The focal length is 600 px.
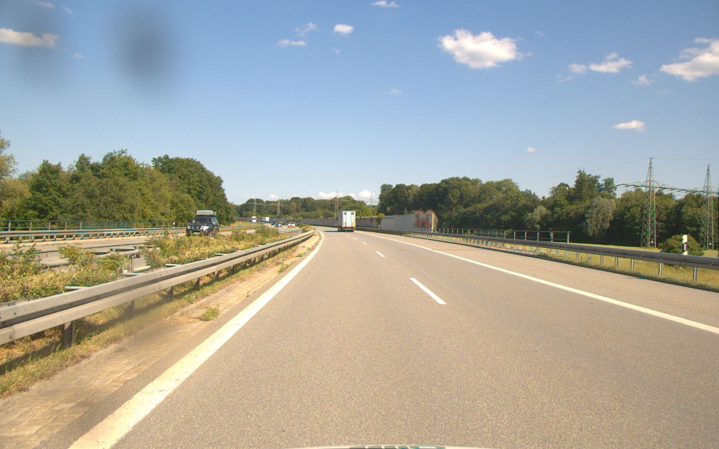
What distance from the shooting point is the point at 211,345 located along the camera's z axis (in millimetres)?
7716

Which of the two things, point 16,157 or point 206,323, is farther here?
point 16,157

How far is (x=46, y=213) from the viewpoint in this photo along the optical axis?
70.4 metres

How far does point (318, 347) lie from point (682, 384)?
4063mm

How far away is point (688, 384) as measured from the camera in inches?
233

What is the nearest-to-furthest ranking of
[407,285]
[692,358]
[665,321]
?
1. [692,358]
2. [665,321]
3. [407,285]

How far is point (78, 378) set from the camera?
6.25 m

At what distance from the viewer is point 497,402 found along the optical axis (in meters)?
5.25

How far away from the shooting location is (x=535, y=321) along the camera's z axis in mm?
9726

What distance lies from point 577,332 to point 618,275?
35.3 ft

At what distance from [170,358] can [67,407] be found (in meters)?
1.83

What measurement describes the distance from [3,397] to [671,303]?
37.7 ft

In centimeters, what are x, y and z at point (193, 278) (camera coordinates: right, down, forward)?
(-315, 101, 1105)

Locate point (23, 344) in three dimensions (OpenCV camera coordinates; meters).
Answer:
(-3.70, 1.28, 6.54)

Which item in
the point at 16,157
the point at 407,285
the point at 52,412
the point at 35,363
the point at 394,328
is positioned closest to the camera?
the point at 52,412

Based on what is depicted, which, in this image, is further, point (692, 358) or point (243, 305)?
point (243, 305)

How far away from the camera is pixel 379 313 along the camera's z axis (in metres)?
10.6

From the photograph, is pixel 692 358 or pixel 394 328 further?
pixel 394 328

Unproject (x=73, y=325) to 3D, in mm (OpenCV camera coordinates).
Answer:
(-3391, 1157, 7017)

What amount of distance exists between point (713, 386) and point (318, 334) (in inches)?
187

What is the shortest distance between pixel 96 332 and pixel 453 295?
308 inches

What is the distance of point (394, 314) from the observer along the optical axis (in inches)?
408

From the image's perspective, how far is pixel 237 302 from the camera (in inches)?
475
